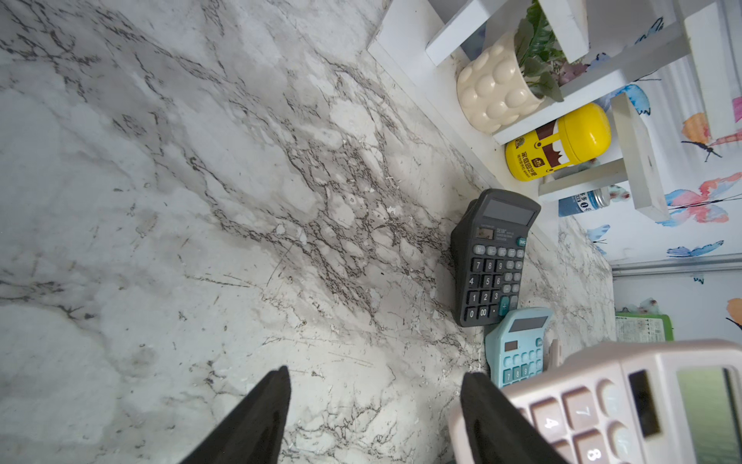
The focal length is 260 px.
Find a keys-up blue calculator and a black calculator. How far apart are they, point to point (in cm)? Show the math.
Keys-up blue calculator: pixel (514, 343), depth ≈ 33.7 cm
Black calculator: pixel (490, 232), depth ≈ 29.8 cm
Offset in the image plane ≈ 14.2 cm
Depth offset = 33.7 − 29.8 = 3.9 cm
Straight-line distance = √(offset in the image plane² + depth offset²) = √(14.2² + 3.9²) = 14.7 cm
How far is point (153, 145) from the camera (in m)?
0.170
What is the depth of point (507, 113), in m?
0.348
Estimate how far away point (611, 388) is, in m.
0.115
